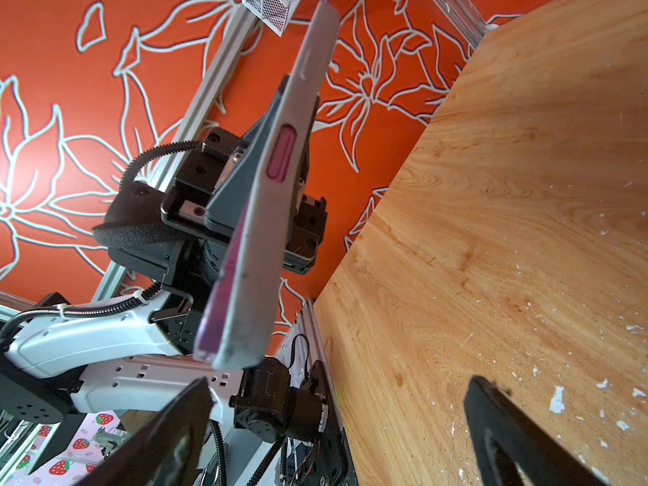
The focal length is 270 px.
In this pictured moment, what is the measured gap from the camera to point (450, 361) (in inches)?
11.84

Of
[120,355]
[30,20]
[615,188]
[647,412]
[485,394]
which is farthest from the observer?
[30,20]

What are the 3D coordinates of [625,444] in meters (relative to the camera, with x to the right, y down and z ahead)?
(0.196, 0.122, 0.170)

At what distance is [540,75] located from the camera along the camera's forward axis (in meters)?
0.375

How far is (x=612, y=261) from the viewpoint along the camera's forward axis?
21.4cm

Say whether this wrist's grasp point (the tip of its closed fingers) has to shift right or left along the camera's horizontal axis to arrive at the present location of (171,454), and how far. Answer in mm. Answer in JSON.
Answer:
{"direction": "left", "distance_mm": 46}

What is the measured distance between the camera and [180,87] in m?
0.550

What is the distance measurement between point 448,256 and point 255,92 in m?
0.491

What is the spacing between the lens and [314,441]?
424mm

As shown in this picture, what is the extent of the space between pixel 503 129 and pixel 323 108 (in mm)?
369

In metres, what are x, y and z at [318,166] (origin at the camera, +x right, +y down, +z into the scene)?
(-0.012, -0.172, 0.647)

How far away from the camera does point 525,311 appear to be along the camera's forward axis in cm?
25.5

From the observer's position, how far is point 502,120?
1.318 feet

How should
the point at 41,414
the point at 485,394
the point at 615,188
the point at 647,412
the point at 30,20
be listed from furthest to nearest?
1. the point at 30,20
2. the point at 41,414
3. the point at 615,188
4. the point at 647,412
5. the point at 485,394

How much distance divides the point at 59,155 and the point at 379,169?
66.0 centimetres

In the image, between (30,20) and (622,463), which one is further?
(30,20)

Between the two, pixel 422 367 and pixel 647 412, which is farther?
pixel 422 367

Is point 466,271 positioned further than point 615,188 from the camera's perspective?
Yes

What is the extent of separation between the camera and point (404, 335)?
0.380 meters

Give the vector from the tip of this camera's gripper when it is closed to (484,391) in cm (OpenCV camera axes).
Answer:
(4.5, -0.5, -1.3)

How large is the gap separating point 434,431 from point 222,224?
28.6 centimetres

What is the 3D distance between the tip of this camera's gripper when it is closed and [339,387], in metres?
0.397

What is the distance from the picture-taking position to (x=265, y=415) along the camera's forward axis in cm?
37.8

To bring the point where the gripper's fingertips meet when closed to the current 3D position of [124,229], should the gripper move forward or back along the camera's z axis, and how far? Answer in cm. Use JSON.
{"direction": "forward", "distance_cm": 11.9}

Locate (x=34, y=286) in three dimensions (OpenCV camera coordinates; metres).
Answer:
(-0.609, 0.086, 0.613)

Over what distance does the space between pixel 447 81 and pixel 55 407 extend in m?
0.879

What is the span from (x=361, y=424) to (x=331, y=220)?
1.405ft
